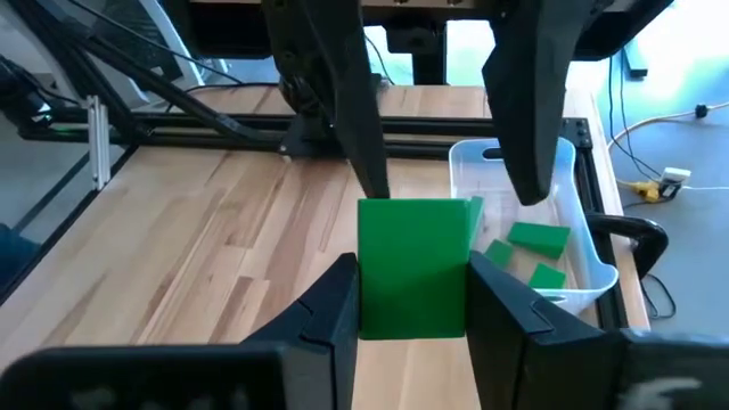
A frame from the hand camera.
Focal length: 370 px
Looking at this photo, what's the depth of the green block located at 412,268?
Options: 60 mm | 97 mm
97 mm
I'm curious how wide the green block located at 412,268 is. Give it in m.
0.027 m.
